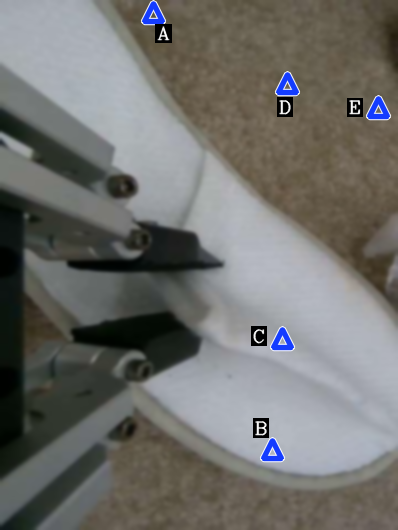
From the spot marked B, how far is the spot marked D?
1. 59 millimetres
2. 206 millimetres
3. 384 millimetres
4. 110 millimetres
2. 206 millimetres
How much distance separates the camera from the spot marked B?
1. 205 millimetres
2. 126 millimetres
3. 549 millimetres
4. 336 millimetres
2. 126 millimetres
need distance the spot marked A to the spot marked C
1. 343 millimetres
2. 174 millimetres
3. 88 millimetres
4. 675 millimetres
2. 174 millimetres
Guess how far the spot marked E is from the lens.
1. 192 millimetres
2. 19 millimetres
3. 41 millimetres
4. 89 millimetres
1. 192 millimetres
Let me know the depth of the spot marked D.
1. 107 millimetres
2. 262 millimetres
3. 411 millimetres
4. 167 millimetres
4. 167 millimetres
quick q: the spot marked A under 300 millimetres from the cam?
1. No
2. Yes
2. Yes
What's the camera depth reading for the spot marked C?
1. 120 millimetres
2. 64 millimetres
1. 120 millimetres
